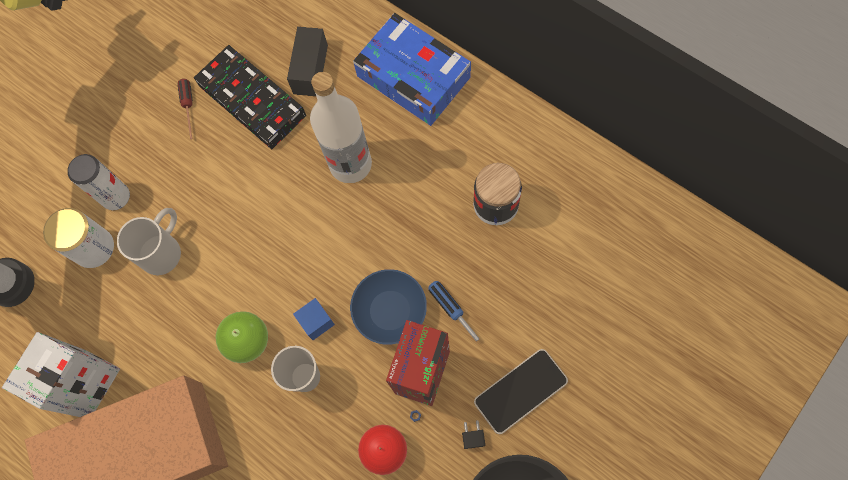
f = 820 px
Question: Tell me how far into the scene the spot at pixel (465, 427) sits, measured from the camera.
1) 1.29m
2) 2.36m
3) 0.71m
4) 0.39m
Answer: 1

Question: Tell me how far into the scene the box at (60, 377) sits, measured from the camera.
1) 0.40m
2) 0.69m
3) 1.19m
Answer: 3

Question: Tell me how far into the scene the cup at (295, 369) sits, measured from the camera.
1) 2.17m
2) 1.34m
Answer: 2

